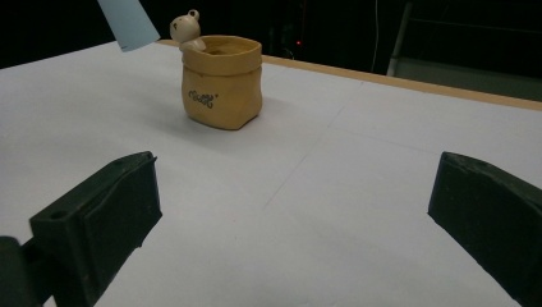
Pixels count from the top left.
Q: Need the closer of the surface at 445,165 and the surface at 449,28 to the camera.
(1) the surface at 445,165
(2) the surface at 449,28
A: (1)
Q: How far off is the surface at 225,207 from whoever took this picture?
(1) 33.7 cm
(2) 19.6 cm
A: (2)
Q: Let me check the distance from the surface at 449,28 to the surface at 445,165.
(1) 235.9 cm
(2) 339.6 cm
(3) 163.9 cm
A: (3)
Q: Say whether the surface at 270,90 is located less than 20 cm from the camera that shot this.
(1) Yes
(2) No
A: (2)
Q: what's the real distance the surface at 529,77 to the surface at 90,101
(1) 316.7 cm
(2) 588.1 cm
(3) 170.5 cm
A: (3)
